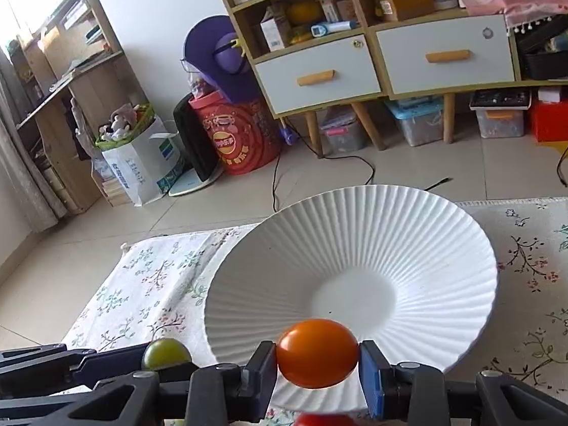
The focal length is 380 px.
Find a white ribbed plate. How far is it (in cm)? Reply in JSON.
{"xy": [391, 262], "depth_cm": 29.2}
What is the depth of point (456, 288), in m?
0.24
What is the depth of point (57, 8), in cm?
124.6
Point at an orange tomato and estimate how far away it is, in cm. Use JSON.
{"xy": [318, 351], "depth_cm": 13.6}
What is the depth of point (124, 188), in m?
1.53
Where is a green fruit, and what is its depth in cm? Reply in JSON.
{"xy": [163, 353], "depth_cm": 17.0}
